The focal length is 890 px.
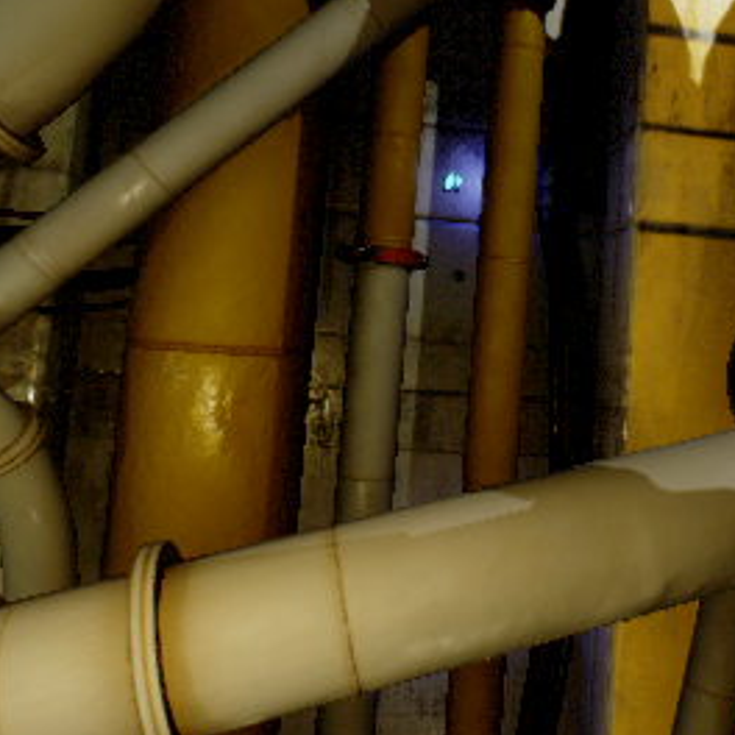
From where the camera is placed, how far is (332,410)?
171 inches

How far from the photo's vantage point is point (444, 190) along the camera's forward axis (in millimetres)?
4296

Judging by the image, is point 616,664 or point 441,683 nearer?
point 616,664

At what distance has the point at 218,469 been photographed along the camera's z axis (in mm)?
3628

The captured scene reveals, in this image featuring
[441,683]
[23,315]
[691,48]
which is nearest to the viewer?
[23,315]

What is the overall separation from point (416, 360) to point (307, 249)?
0.87m

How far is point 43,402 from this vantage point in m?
3.91

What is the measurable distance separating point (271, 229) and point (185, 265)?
35 cm

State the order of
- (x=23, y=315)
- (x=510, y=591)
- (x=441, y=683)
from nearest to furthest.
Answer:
(x=510, y=591)
(x=23, y=315)
(x=441, y=683)

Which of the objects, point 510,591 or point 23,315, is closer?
point 510,591

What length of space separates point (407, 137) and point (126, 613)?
7.23ft

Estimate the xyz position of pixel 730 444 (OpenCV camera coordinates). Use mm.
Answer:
(1210, 252, 2840)

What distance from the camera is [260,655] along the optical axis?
8.80 feet

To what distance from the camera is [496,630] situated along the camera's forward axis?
2.72 meters

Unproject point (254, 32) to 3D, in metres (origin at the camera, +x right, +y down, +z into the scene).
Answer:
(-0.43, -1.35, 3.56)

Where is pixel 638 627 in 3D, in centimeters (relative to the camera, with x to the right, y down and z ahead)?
(122, 113, 395)

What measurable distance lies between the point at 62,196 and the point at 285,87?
104cm

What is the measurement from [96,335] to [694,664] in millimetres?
2947

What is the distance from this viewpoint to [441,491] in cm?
436

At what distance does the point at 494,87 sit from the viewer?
13.0 feet

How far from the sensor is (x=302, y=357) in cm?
382

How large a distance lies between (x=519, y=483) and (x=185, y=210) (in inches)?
66.7
